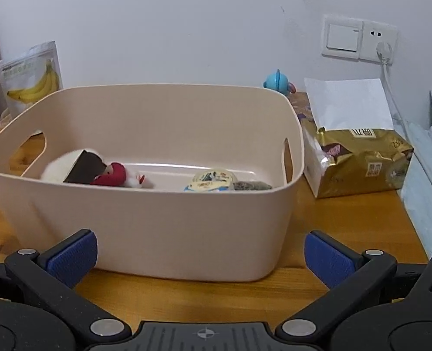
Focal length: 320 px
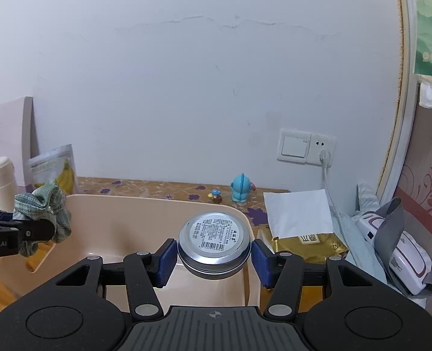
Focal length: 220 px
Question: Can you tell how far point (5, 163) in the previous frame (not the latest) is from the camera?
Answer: Approximately 11.5 inches.

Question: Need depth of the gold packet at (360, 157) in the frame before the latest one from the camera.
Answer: I'd say 14.2 inches.

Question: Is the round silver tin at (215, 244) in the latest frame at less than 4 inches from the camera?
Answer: No

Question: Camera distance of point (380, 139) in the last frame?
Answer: About 22.9 inches from the camera.

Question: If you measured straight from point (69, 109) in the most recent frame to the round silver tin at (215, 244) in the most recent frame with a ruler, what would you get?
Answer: I'd say 26.4 inches.

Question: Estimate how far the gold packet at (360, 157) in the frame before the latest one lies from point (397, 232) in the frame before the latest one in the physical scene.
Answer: About 4.0 inches apart.

